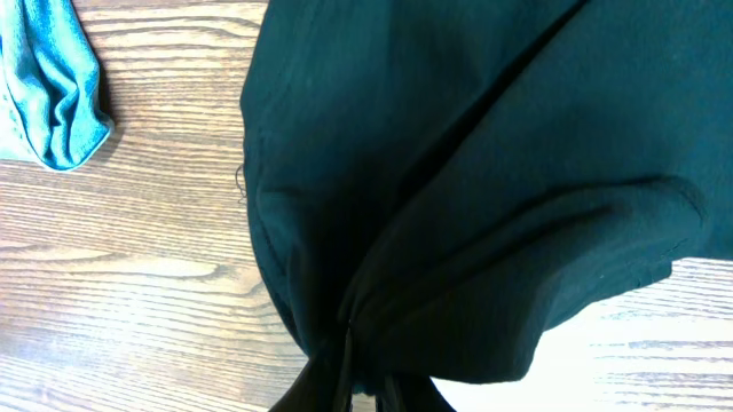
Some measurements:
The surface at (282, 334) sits 26cm from the camera.
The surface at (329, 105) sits 20cm from the camera.
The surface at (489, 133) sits 18cm from the camera.
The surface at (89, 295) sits 30cm from the camera.
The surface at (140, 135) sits 24cm from the camera.
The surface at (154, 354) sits 30cm from the camera.
